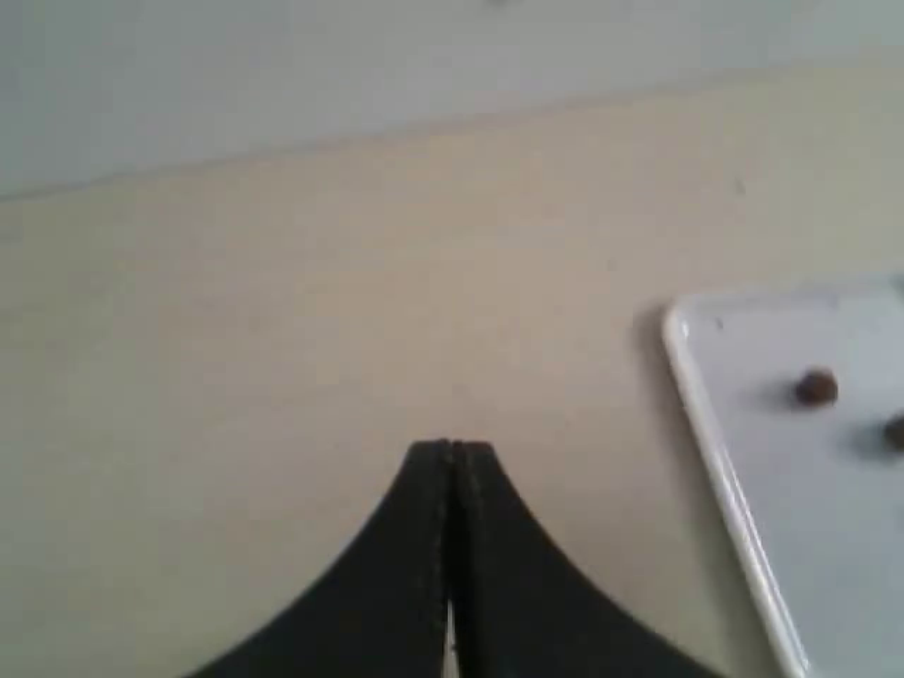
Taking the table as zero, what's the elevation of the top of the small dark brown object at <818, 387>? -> Measured up from the table, the highest point of the small dark brown object at <818, 387> is at 2.0 cm.
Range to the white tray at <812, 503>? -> From the lens, the white tray at <812, 503> is about 40.8 cm away.
